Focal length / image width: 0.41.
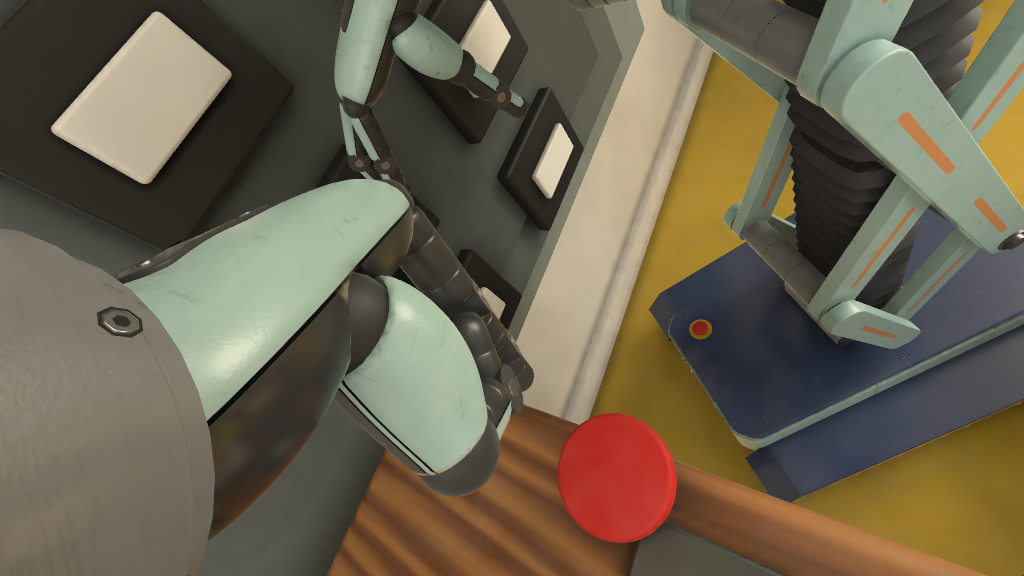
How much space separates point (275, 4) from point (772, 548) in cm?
58.7

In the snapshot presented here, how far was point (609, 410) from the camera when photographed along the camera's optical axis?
1.200m

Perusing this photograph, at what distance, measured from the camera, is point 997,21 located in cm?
115.6

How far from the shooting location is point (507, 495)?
410 mm

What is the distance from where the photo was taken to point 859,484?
87.3 cm

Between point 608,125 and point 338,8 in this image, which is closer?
point 338,8

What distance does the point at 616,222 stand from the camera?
1.260 m

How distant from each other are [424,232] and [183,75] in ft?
1.019

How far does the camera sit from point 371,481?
1.649 feet

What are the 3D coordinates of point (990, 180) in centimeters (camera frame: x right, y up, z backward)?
(48.0, 10.8, -43.9)

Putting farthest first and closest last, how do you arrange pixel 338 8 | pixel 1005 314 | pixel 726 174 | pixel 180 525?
pixel 726 174 → pixel 1005 314 → pixel 338 8 → pixel 180 525

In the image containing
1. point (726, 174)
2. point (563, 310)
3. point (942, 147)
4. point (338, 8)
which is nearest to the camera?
point (942, 147)

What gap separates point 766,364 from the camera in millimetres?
878

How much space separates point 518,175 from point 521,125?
0.282 ft

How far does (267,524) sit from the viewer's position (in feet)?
1.495

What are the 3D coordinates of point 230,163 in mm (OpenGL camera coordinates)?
(-232, 103, -360)

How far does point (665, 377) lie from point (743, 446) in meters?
0.238

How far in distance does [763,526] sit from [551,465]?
169 mm

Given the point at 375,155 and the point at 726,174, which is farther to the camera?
the point at 726,174

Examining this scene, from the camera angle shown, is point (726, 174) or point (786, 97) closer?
point (786, 97)

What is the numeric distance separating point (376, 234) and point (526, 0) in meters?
0.688

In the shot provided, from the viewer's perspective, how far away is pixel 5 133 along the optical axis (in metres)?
0.266

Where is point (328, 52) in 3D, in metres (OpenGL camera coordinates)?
(-0.182, 0.233, -0.433)
